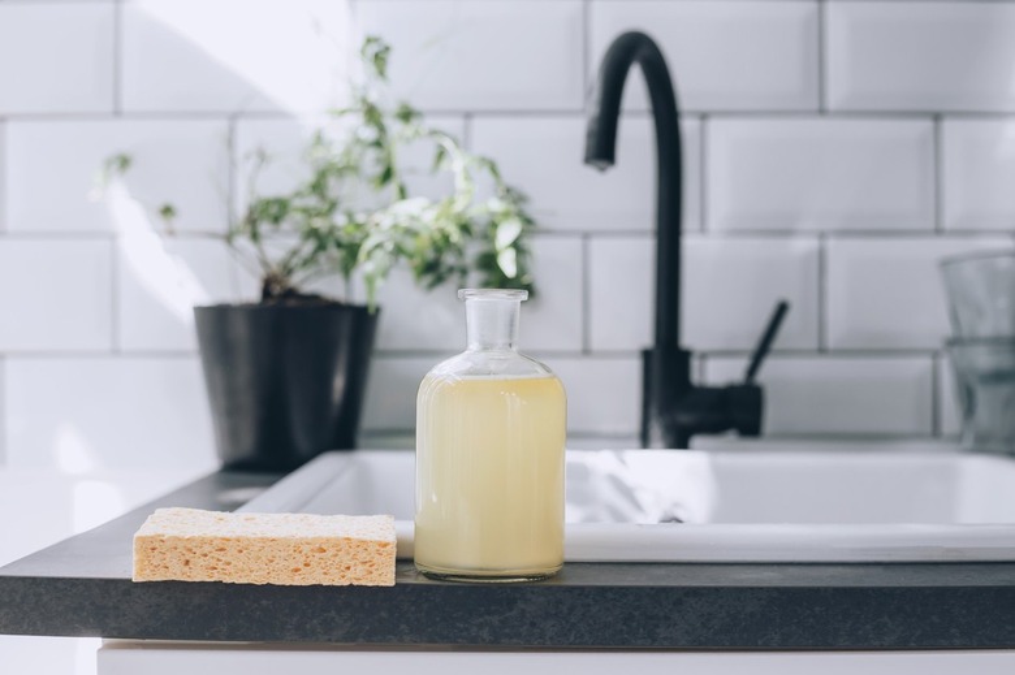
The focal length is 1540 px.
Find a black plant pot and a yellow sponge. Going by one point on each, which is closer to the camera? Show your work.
Black plant pot: pixel (284, 379), depth ≈ 117.4 cm
Yellow sponge: pixel (264, 548), depth ≈ 84.2 cm
Compare the depths: 84.2 < 117.4
Answer: yellow sponge
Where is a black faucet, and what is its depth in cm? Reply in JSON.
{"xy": [668, 355], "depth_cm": 119.7}
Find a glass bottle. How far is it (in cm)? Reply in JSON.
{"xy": [491, 455], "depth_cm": 86.2}
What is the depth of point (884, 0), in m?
1.330
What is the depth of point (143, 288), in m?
1.349
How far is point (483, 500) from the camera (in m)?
0.859
